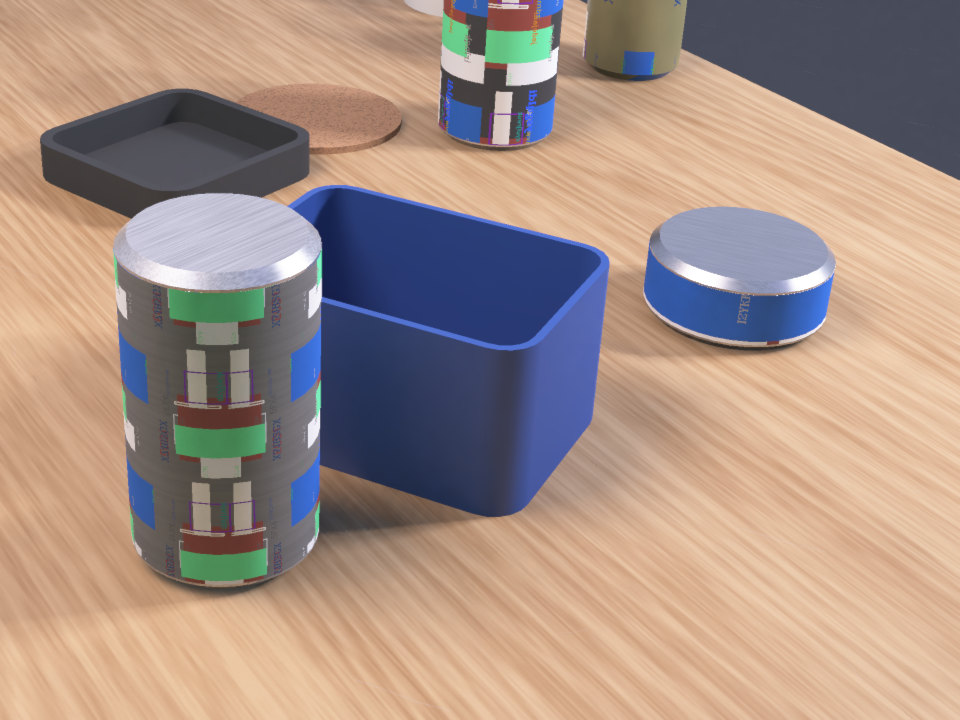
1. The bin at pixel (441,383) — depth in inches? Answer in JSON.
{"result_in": 22.5}
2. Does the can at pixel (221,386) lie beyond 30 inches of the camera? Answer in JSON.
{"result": false}
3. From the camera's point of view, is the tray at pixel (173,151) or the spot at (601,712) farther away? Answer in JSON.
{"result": "tray at pixel (173,151)"}
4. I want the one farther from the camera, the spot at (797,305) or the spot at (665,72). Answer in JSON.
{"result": "spot at (665,72)"}
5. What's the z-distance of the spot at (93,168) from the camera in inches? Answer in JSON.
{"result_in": 31.2}
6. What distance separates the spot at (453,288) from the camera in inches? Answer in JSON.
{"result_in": 26.2}
